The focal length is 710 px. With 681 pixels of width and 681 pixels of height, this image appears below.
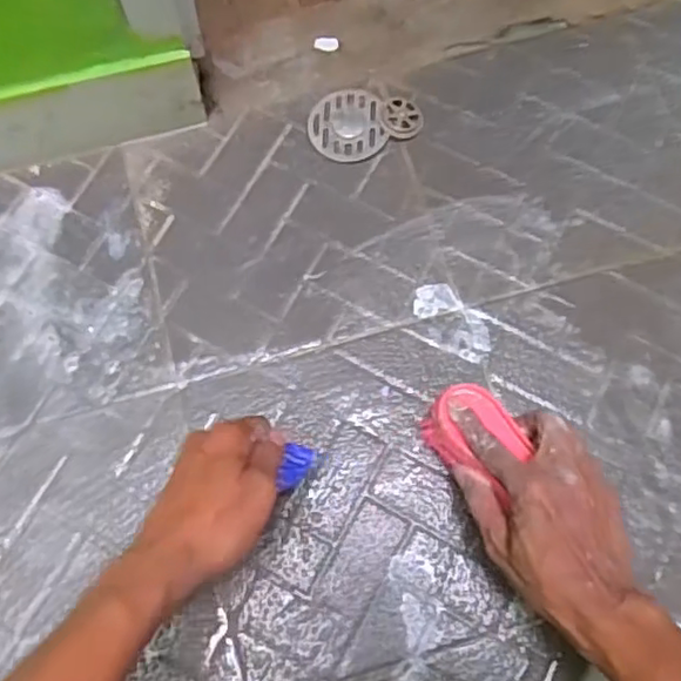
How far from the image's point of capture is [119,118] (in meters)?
0.61

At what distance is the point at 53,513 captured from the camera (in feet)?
1.81

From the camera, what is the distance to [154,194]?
631 mm

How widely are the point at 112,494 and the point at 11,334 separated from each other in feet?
0.54

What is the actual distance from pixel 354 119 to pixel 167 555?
430 mm

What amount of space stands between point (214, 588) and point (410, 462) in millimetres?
176

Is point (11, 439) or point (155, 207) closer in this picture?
point (11, 439)

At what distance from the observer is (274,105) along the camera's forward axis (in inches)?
26.06

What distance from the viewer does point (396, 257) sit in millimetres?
615

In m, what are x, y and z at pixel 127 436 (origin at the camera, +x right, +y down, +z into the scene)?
(-0.172, 0.077, 0.572)

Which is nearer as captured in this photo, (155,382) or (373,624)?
(373,624)

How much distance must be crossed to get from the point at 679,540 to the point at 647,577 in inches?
1.50

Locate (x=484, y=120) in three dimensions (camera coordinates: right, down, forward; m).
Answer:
(0.133, -0.204, 0.658)

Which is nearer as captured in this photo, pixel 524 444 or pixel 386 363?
pixel 524 444

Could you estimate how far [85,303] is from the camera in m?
0.60

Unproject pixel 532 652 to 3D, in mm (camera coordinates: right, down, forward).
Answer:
(139, 226, 523)

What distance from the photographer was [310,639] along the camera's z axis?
1.712ft

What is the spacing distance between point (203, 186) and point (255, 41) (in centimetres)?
16.5

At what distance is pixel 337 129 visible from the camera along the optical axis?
2.131ft

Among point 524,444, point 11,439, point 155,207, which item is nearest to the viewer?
point 524,444

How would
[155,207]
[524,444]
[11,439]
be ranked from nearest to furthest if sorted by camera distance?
[524,444], [11,439], [155,207]

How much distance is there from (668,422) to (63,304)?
0.51m

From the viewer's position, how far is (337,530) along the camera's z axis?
0.55m
